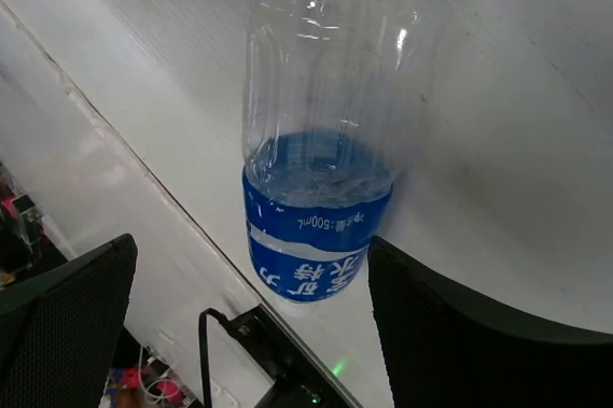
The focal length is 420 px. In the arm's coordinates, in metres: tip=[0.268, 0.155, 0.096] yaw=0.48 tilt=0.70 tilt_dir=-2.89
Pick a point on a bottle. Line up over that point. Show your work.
Bottle: at (348, 8)
Where the gripper would land: (376, 135)
Error right in the picture ~ -0.022 m
Error up in the picture ~ 0.054 m
Picture right, in the arm's axes = (cos(yaw), sin(yaw)) = (cos(0.48), sin(0.48)) = (0.887, 0.462)
Picture up, in the arm's axes = (-sin(yaw), cos(yaw)) = (-0.462, 0.887)
Move = error right * picture right + error up * picture up = -0.022 * (0.887, 0.462) + 0.054 * (-0.462, 0.887) = (-0.044, 0.038) m
New position = tip + move = (0.268, 0.155) + (-0.044, 0.038) = (0.224, 0.193) m
Distance to move = sqrt((-0.044)**2 + 0.038**2) = 0.058 m
Lined up before the move (within 0.02 m)? 0.058 >= 0.02, so no
